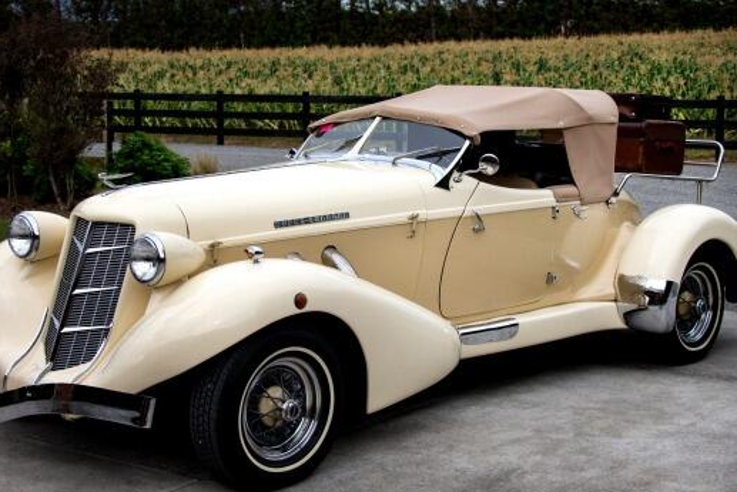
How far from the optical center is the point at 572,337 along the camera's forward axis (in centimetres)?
760

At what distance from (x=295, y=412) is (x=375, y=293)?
735 mm

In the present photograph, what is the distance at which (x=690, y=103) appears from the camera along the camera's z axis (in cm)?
1898

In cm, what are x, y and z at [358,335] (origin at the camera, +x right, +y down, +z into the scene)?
(-5, 43, 568)

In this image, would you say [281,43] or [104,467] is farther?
[281,43]

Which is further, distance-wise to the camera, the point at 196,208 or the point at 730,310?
the point at 730,310

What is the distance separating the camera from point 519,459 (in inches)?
223

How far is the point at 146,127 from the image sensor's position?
82.8 feet

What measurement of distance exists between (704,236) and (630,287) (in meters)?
0.66

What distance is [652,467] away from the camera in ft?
18.2

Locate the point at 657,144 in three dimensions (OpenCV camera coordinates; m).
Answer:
(1.98, -0.69, 8.21)

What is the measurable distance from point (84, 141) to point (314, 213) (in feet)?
28.4

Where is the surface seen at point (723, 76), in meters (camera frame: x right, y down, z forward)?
(7.60, -3.63, 25.78)

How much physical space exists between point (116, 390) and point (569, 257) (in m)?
3.30

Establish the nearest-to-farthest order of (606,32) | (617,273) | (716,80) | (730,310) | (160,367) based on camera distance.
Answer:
(160,367) < (617,273) < (730,310) < (716,80) < (606,32)

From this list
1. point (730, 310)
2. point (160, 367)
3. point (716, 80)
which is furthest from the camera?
point (716, 80)

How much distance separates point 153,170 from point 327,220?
8.01 metres

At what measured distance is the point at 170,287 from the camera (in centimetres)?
555

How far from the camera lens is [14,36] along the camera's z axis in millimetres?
14618

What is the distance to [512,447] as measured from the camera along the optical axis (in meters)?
5.86

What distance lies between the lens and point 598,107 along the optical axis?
310 inches

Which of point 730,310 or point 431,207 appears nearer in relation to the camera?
point 431,207

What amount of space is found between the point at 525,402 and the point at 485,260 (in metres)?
0.85
